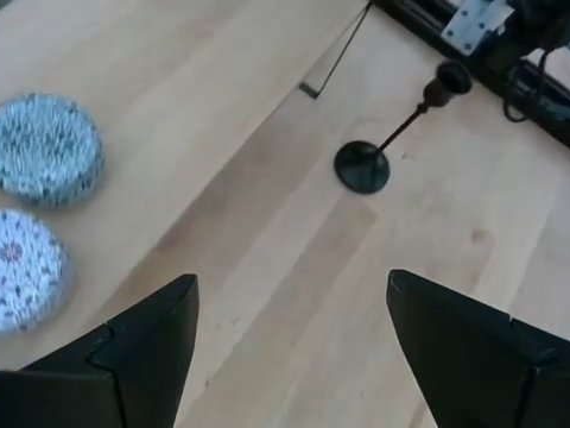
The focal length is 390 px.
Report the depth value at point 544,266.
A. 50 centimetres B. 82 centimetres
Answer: A
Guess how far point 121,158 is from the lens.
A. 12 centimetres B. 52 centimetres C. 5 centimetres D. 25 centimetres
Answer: D
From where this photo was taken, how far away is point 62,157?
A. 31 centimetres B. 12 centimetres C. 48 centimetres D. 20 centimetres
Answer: D
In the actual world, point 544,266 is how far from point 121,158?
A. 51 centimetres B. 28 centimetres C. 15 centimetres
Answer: A
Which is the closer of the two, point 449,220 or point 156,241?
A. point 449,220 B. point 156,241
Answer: B
